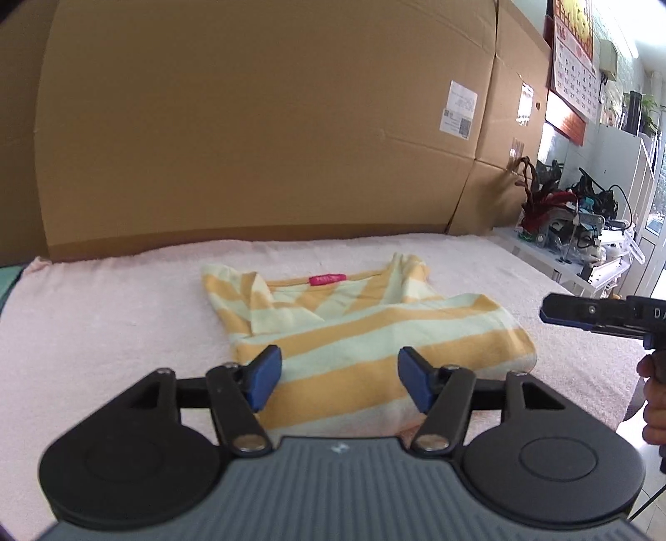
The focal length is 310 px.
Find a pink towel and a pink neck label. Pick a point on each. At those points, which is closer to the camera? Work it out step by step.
Pink towel: at (104, 325), depth ≈ 21.1 cm
Pink neck label: at (327, 279), depth ≈ 33.0 cm
Compare the depths: 21.1 < 33.0
Closer: pink towel
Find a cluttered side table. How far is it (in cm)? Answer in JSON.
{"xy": [583, 233], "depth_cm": 53.9}
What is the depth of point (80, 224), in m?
0.259
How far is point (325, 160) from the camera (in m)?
0.382
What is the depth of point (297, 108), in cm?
32.5
